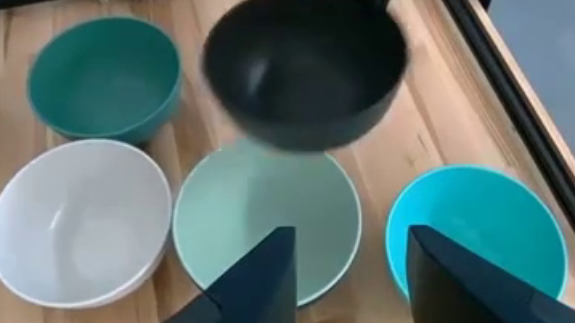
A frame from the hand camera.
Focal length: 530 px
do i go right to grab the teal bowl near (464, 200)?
yes
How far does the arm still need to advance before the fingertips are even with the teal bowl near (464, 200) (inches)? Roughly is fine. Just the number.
14
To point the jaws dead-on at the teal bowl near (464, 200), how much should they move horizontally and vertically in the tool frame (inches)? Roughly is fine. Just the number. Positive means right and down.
5, 6
